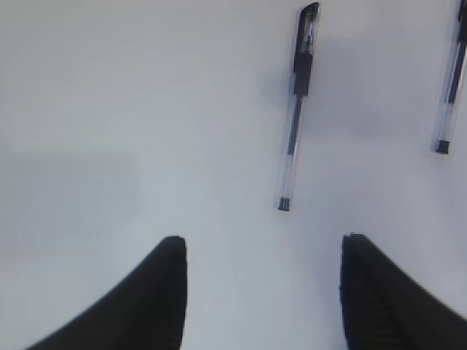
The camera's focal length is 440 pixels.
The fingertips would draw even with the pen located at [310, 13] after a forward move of 0.232 m.
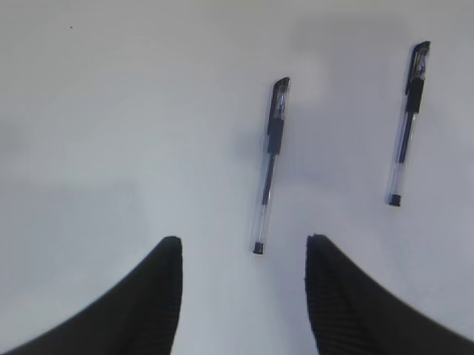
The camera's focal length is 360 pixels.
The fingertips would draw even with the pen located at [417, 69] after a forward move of 0.231 m.
